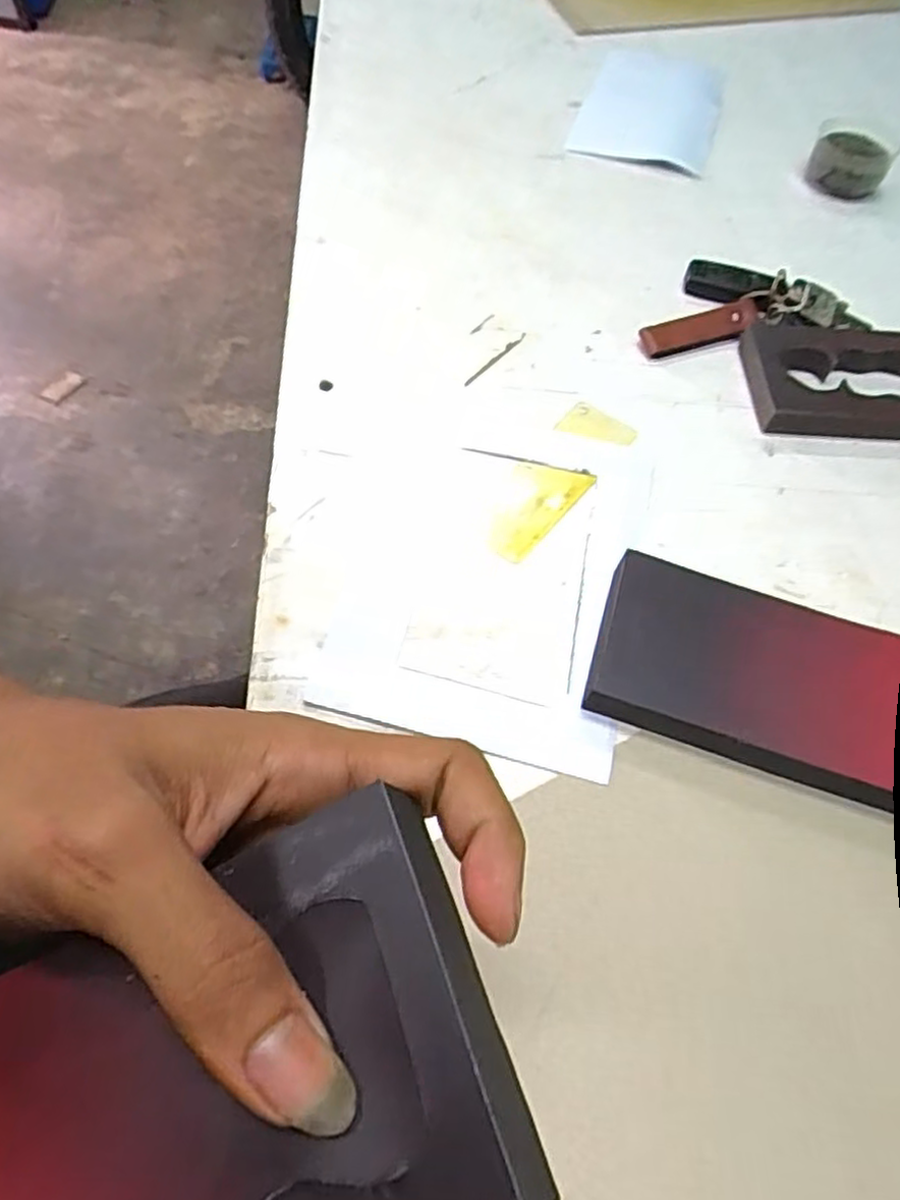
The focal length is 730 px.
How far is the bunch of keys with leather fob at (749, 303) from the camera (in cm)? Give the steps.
Opposite edges: (642, 353), (868, 322)
Actual size ≈ 14.6 cm
Size in pixels = √((868 - 642)² + (353 - 322)²) = 228 px
Distance = focal length × actual size / size in pixels = 730 × 14.6 / 228 = 46.7 cm
